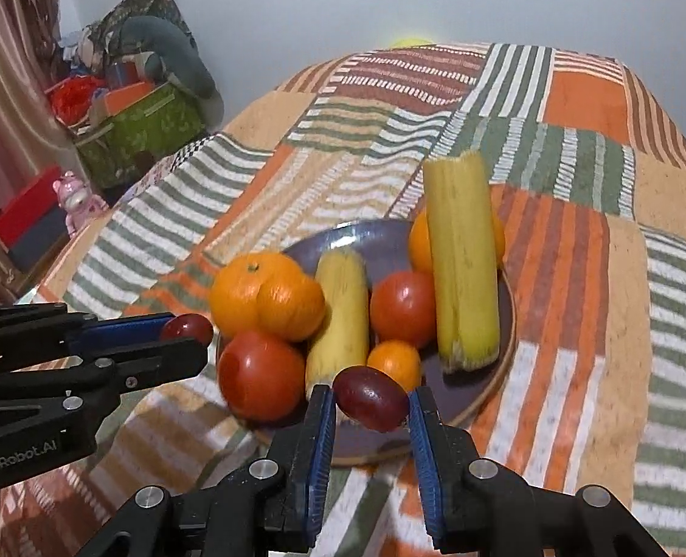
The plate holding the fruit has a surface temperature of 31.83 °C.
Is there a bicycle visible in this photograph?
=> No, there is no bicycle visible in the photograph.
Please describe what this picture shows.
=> Robot grippers hold dark red, grape-like objects near a dark plate of fruit and other produce on a colourful patchwork cloth, with assorted belongings in the background.
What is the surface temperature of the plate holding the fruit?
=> 31.83 °C
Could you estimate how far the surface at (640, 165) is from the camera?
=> Approx. 29.6cm.
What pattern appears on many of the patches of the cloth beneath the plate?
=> Stripes
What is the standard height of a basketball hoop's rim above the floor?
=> 10 feet (about 3.05 metres)
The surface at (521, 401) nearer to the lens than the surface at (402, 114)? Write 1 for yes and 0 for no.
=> 1
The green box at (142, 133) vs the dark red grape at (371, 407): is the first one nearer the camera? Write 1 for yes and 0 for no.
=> 0
